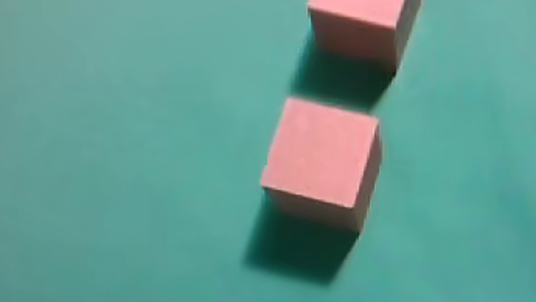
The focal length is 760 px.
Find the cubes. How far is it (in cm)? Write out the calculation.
Pixel: (322, 161)
Edges: (306, 218), (340, 110)
Size in the image = sqrt((340 - 306)^2 + (218 - 110)^2) = 113 px
Physical size: about 3.7 cm
Distance = focal length * physical size / size in the image = 760 * 3.7 / 113 = 24.9 cm
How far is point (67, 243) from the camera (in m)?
0.259
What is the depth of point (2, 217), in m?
0.263
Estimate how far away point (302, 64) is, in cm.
27.4
